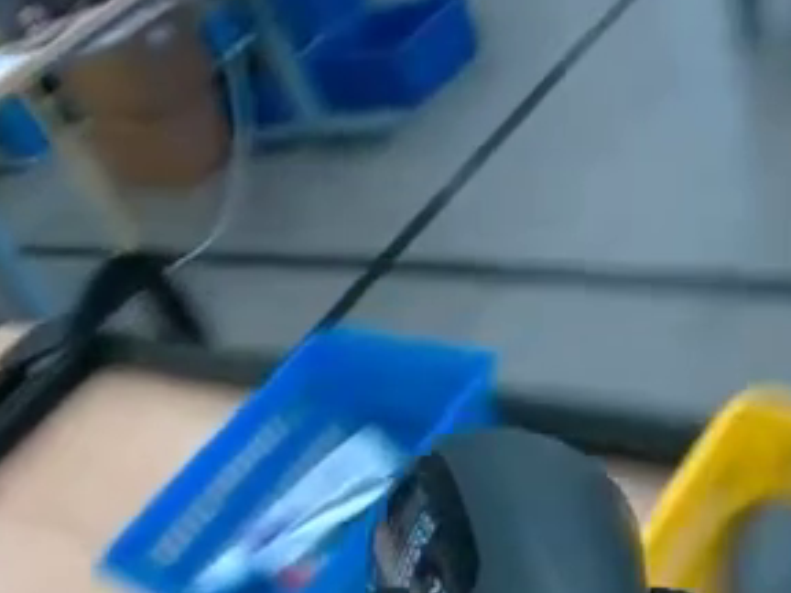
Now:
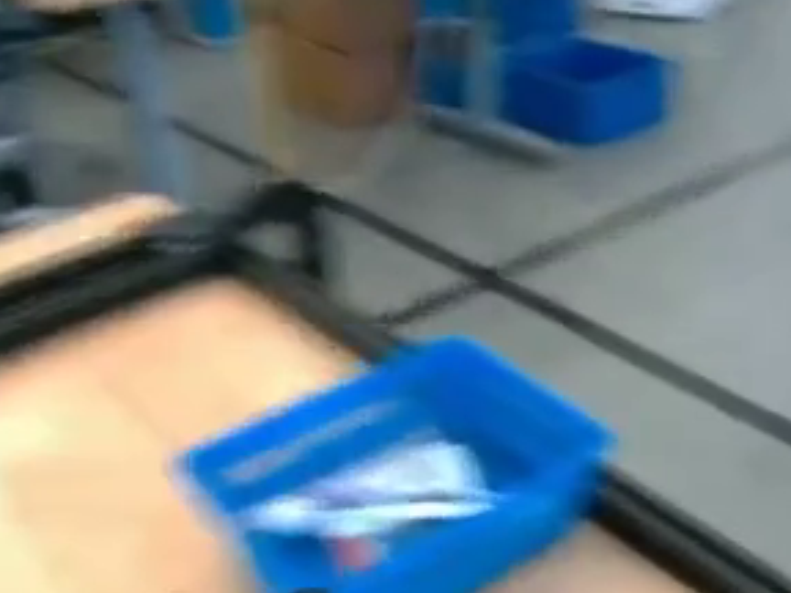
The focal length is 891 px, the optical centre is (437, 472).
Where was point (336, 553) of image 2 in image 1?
[285, 586]
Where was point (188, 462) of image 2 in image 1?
[113, 560]
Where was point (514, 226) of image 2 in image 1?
[386, 206]
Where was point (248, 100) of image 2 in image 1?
[90, 198]
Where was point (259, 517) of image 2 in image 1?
[203, 584]
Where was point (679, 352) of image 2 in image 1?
[584, 255]
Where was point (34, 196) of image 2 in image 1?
out of view
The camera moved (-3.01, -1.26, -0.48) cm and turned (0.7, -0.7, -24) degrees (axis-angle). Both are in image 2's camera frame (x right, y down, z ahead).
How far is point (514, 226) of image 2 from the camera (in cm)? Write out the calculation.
Same point in image 1: (386, 206)
Lens distortion: small
With the camera's turn undone = (386, 206) rotated by (-0.7, 0.7, 24) degrees = (507, 222)
Shift in x = 507 - 514 = -7 px, too small to triangulate
Depth ~ 259.0 cm
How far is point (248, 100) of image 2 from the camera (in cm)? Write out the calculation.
Same point in image 1: (90, 198)
Lens distortion: small
With the camera's turn undone = (90, 198) rotated by (-0.7, 0.7, 24) degrees = (241, 97)
Shift in x = 241 - 248 = -7 px, too small to triangulate
Depth ~ 369.5 cm
